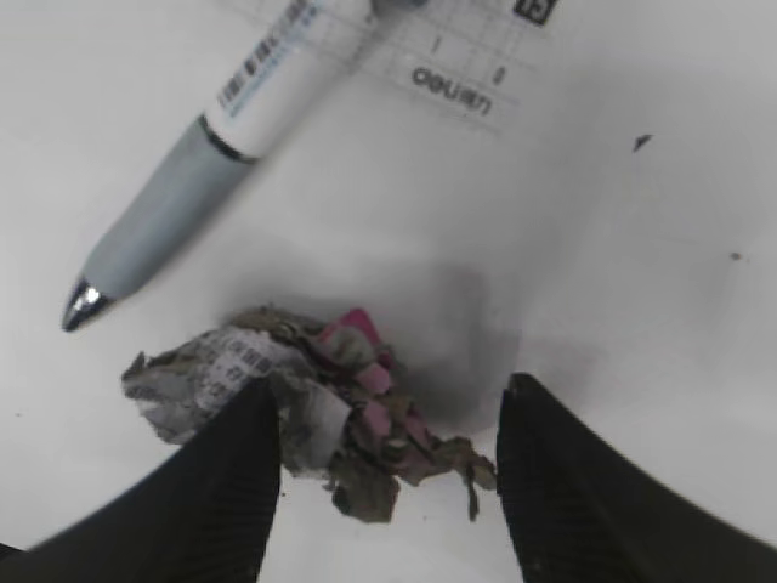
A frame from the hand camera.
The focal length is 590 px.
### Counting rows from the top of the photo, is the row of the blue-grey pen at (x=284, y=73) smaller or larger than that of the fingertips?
smaller

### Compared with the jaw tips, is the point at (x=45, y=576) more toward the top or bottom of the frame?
bottom

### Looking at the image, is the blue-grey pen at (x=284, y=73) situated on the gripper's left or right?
left

